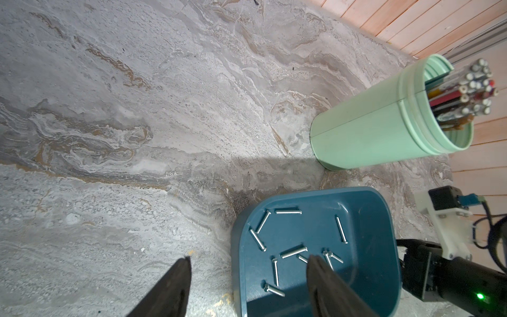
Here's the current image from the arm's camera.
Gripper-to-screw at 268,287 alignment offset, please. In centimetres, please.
2 to the right; 15 down

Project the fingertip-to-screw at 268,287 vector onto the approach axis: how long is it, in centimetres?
7

